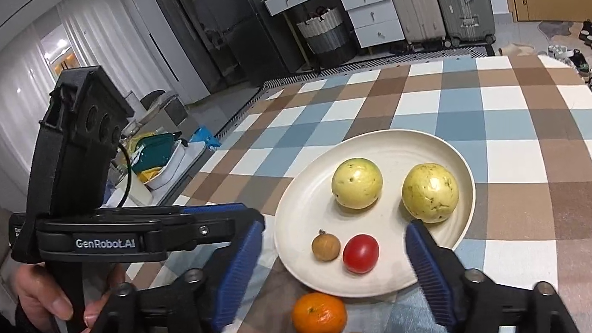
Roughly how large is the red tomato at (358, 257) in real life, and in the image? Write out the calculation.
Actual size ≈ 3.3 cm
Edges: (352, 272), (370, 235)
Size in the image = sqrt((370 - 352)^2 + (272 - 235)^2) = 41 px
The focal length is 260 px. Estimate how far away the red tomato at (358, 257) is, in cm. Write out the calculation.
Distance from the camera = focal length * actual size / size in the image = 260 * 3.3 / 41 = 20.9 cm
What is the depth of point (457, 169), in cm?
23.0
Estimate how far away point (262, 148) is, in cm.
45.8
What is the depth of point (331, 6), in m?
2.044
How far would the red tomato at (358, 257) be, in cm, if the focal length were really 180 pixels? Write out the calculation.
Distance from the camera = focal length * actual size / size in the image = 180 * 3.3 / 41 = 14.5 cm
